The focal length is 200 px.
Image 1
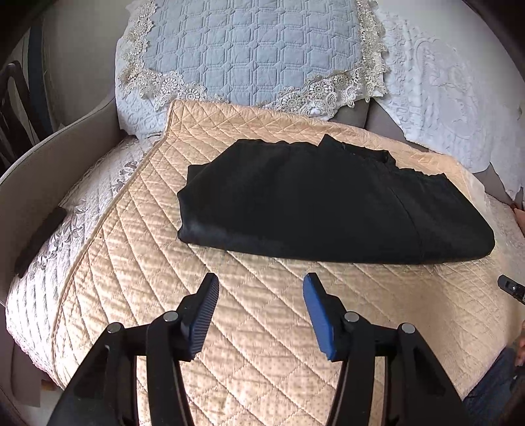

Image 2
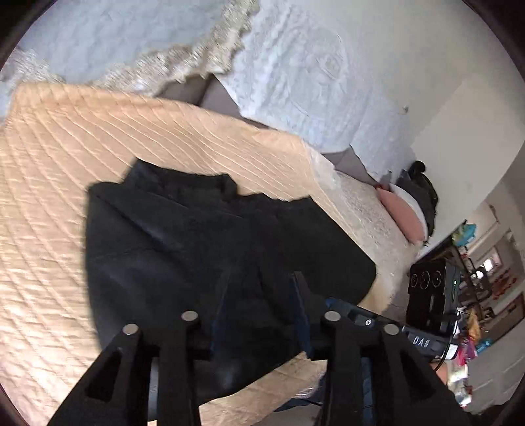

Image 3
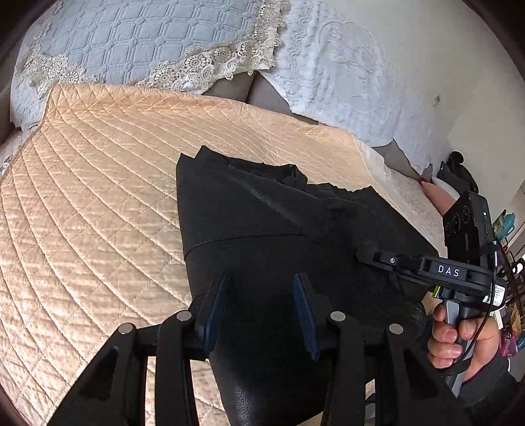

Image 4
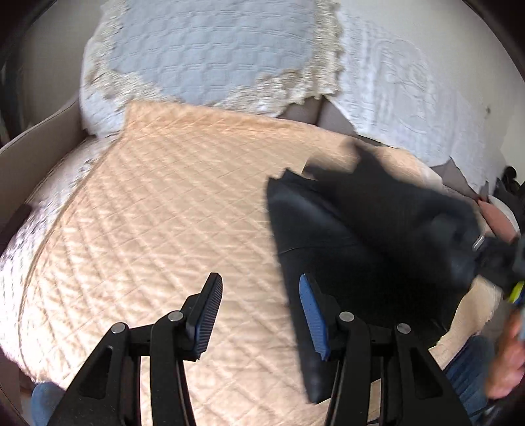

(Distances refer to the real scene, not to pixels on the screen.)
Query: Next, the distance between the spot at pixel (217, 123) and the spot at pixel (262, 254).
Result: Approximately 35.9 cm
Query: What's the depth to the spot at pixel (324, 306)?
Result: Approximately 8.1 cm
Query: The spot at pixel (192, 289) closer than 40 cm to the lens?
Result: Yes
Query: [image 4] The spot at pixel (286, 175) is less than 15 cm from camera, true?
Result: No
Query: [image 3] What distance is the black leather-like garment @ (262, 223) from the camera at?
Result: Approximately 17.7 cm
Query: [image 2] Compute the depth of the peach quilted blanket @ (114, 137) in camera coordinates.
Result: Approximately 27.6 cm
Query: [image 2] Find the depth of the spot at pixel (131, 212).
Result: Approximately 20.7 cm
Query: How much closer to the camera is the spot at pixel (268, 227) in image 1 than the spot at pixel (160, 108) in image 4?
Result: 16.3 cm
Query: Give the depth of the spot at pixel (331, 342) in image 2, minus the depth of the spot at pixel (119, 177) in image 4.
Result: -20.5 cm
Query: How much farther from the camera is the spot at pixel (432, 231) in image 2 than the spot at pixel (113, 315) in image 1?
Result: 138.8 cm
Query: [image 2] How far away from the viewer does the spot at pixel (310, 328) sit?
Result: Approximately 7.4 cm
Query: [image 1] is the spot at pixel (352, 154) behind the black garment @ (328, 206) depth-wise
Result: Yes
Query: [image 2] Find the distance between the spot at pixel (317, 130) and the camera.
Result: Approximately 68.7 cm
